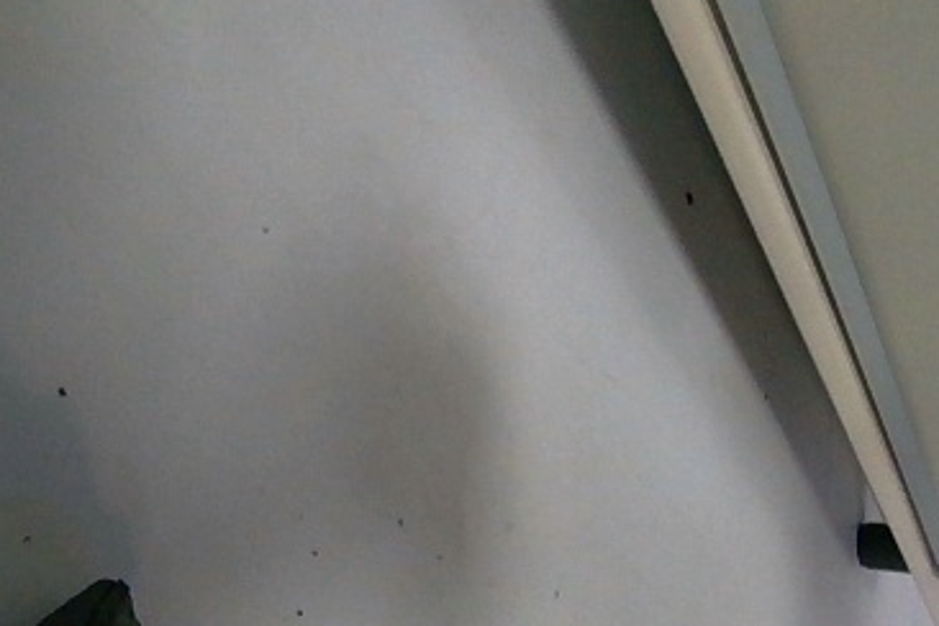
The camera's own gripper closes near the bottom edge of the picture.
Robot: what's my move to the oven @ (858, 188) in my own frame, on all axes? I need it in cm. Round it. 6 right, 1 up, 10 forward
